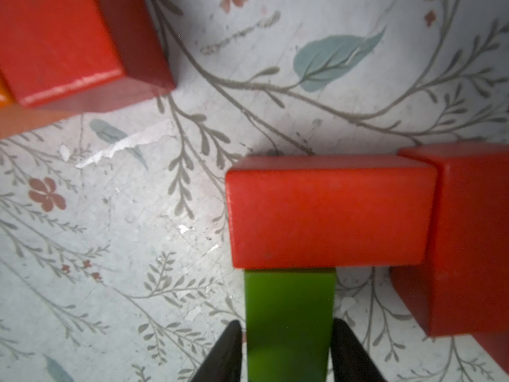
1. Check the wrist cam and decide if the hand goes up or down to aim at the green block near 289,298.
up
